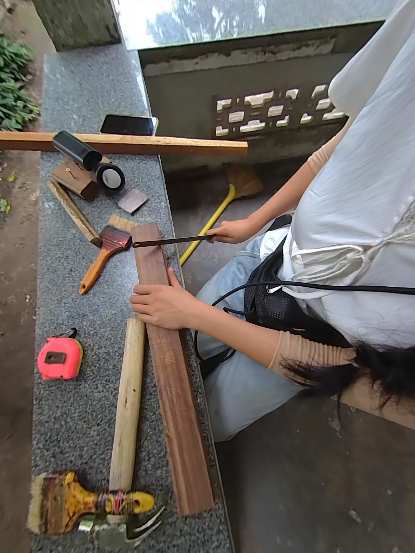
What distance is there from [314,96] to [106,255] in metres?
1.363

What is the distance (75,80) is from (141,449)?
0.972m

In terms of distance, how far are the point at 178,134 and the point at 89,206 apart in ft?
2.816

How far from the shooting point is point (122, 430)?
0.301 m

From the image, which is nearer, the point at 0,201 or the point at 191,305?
the point at 191,305

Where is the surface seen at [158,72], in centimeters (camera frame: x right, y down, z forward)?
(-17.6, -73.5, 66.7)

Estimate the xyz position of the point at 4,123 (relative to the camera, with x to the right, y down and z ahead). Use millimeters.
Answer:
(-1924, -1446, 1751)

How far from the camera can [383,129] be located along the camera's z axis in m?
0.141

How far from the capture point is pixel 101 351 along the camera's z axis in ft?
1.177

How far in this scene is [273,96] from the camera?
95.3 cm

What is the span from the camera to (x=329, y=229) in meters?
0.187

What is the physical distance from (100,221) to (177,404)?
41.8cm

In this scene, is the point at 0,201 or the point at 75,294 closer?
the point at 75,294

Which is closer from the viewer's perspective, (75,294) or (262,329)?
(262,329)

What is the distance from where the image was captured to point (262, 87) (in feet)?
2.937

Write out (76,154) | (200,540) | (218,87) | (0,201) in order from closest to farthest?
(200,540), (76,154), (218,87), (0,201)

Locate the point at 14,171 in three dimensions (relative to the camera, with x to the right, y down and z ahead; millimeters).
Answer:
(-1779, -969, 1711)

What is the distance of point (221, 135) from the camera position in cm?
109.9

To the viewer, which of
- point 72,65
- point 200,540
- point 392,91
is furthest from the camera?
point 72,65

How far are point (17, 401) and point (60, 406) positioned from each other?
147.7 cm

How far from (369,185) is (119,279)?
414mm

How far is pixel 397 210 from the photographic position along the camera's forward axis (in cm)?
14.3

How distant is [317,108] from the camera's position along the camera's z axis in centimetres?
106.6
